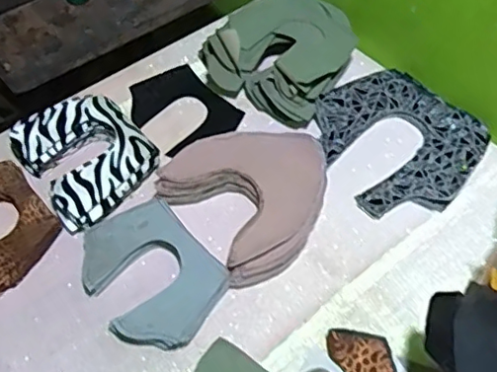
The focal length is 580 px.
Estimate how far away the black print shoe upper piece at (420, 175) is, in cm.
71.1
